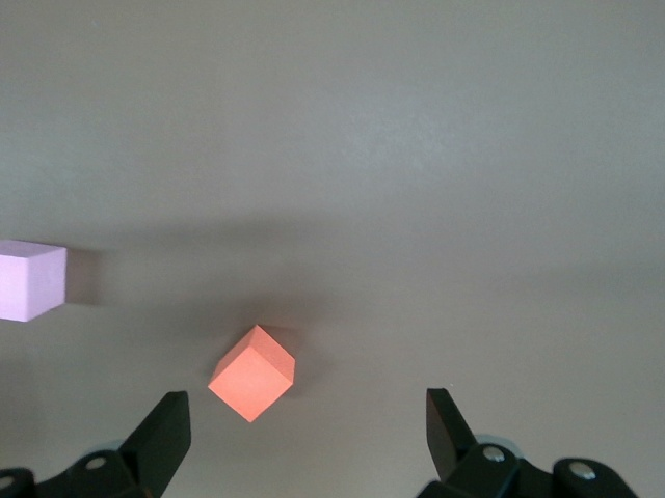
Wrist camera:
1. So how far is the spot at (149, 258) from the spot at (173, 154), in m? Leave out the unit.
0.115
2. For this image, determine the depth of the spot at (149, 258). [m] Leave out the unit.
0.432
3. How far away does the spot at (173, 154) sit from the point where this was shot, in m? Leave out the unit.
0.414
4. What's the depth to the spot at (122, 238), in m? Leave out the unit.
0.427
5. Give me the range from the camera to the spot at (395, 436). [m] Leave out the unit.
0.480
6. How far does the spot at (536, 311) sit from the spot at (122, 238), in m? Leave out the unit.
0.467
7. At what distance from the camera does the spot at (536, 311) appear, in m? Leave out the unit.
0.458
